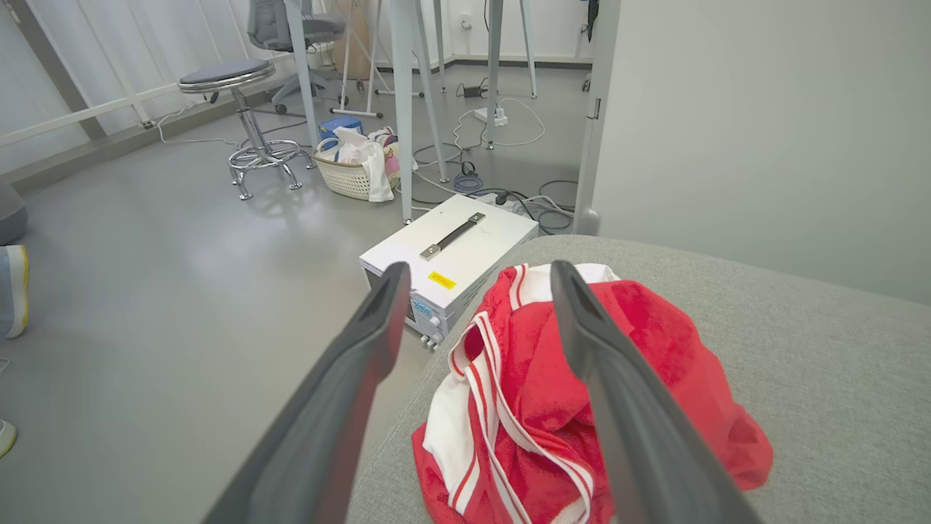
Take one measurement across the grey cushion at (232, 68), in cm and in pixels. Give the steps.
Physical span ≈ 29.7 cm
Edge pixels: (179, 81), (268, 61)
Span in pixels = sqrt((268 - 179)^2 + (81 - 61)^2) = 91 px
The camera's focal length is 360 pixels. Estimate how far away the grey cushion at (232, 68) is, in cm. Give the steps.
Distance = focal length * physical span / span in pixels = 360 * 29.7 / 91 = 117.5 cm
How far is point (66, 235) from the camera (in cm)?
132.6
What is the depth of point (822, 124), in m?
0.44
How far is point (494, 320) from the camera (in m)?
0.26
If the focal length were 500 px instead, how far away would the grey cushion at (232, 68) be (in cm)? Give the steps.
Distance = focal length * physical span / span in pixels = 500 * 29.7 / 91 = 163.2 cm
